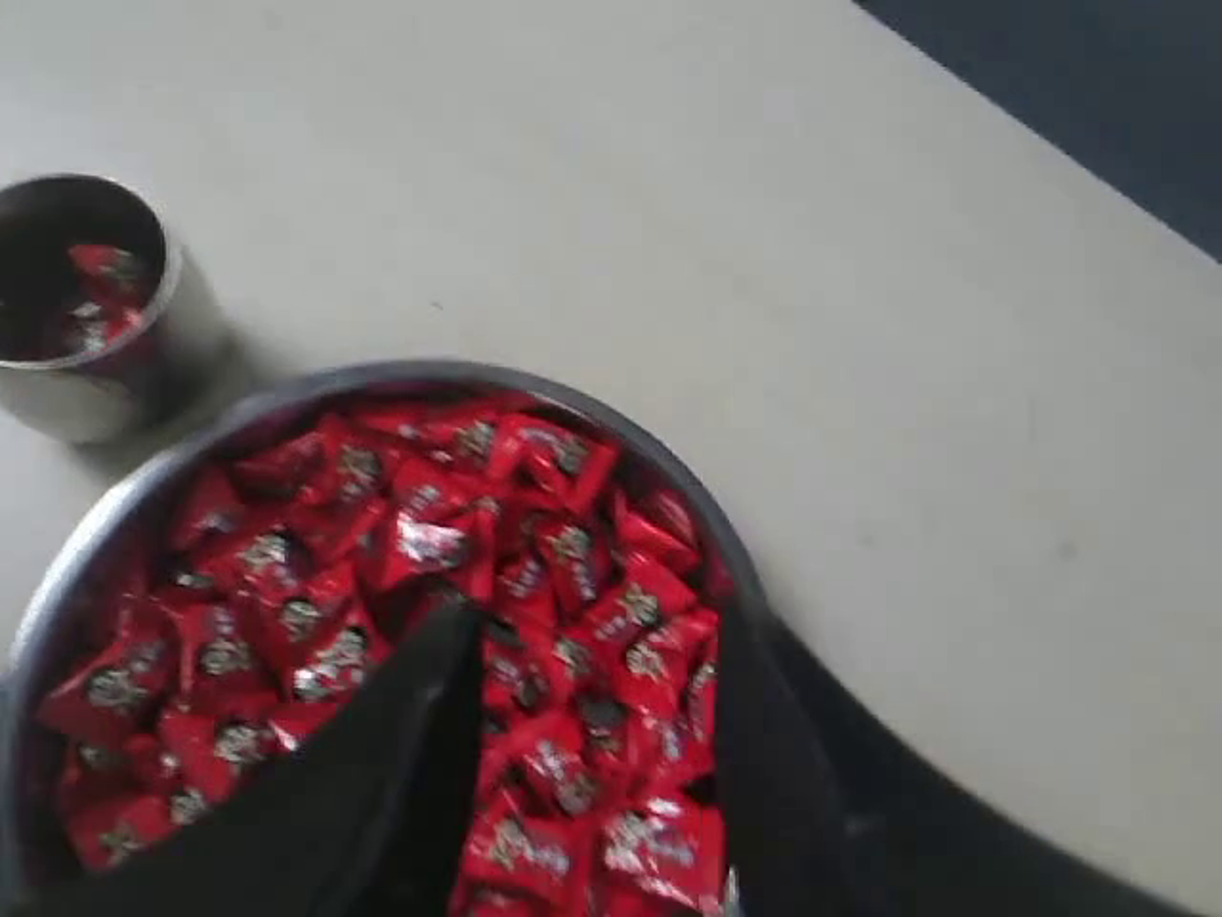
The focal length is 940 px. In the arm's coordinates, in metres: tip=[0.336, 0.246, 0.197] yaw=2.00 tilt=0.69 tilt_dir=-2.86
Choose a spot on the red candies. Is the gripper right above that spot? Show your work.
Red candies: pixel (575, 575)
Spot straight below the gripper: (519, 709)
Offset right in the picture ≈ 0.018 m
Offset up in the picture ≈ 0.044 m
Picture right, in the arm's axes = (cos(yaw), sin(yaw)) = (cos(2.00), sin(2.00)) = (-0.416, 0.909)
Picture up, in the arm's axes = (-sin(yaw), cos(yaw)) = (-0.909, -0.416)
Move = offset right · picture right + offset up · picture up = 0.018 · (-0.416, 0.909) + 0.044 · (-0.909, -0.416) = (-0.047, -0.002) m
New position = tip + move = (0.336, 0.246) + (-0.047, -0.002) = (0.289, 0.244) m
Length of the move = √((-0.047)² + (-0.002)²) = 0.047 m
Lined up (within 0.02 m)? 0.047 ≥ 0.02, so no
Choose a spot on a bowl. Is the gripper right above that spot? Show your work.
Bowl: pixel (115, 526)
Spot straight below the gripper: (519, 709)
Offset right in the picture ≈ -0.125 m
Offset up in the picture ≈ 0.052 m
Picture right, in the arm's axes = (cos(yaw), sin(yaw)) = (cos(2.00), sin(2.00)) = (-0.416, 0.909)
Picture up, in the arm's axes = (-sin(yaw), cos(yaw)) = (-0.909, -0.416)
Move = offset right · picture right + offset up · picture up = -0.125 · (-0.416, 0.909) + 0.052 · (-0.909, -0.416) = (0.005, -0.135) m
New position = tip + move = (0.336, 0.246) + (0.005, -0.135) = (0.341, 0.111) m
Length of the move = √(0.005² + (-0.135)²) = 0.135 m
Lined up (within 0.02 m)? 0.135 ≥ 0.02, so no
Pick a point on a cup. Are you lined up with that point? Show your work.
Cup: pixel (86, 308)
Spot straight below the gripper: (519, 709)
Offset right in the picture ≈ -0.145 m
Offset up in the picture ≈ 0.123 m
Picture right, in the arm's axes = (cos(yaw), sin(yaw)) = (cos(2.00), sin(2.00)) = (-0.416, 0.909)
Picture up, in the arm's axes = (-sin(yaw), cos(yaw)) = (-0.909, -0.416)
Move = offset right · picture right + offset up · picture up = -0.145 · (-0.416, 0.909) + 0.123 · (-0.909, -0.416) = (-0.051, -0.183) m
New position = tip + move = (0.336, 0.246) + (-0.051, -0.183) = (0.285, 0.063) m
Length of the move = √((-0.051)² + (-0.183)²) = 0.190 m
Lined up (within 0.02 m)? 0.190 ≥ 0.02, so no
